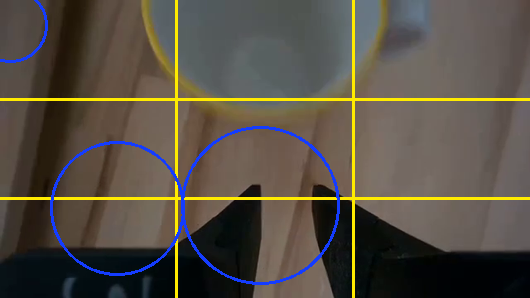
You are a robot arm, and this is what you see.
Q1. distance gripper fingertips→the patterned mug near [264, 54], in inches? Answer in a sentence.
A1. The gap between the jaw tips and the patterned mug near [264, 54] is about 5.0 inches.

